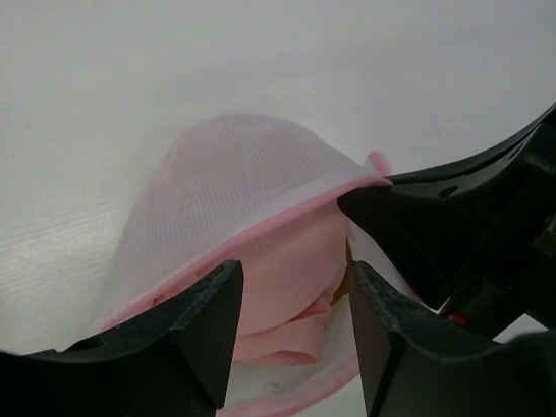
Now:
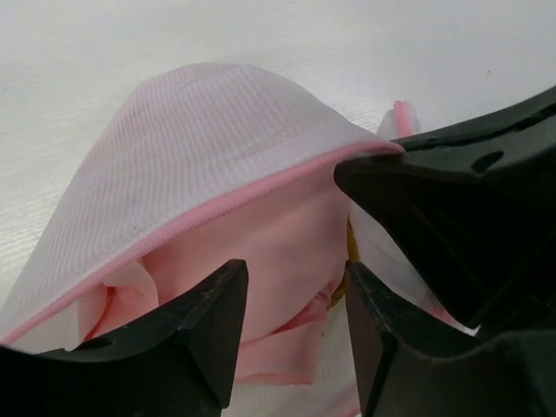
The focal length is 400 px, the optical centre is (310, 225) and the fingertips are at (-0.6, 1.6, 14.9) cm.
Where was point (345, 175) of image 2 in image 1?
[348, 202]
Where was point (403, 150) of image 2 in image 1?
[392, 183]
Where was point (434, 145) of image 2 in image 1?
[413, 181]
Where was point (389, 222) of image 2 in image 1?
[378, 235]
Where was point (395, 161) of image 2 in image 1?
[386, 191]
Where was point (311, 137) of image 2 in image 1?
[329, 175]
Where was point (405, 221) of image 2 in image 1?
[390, 233]
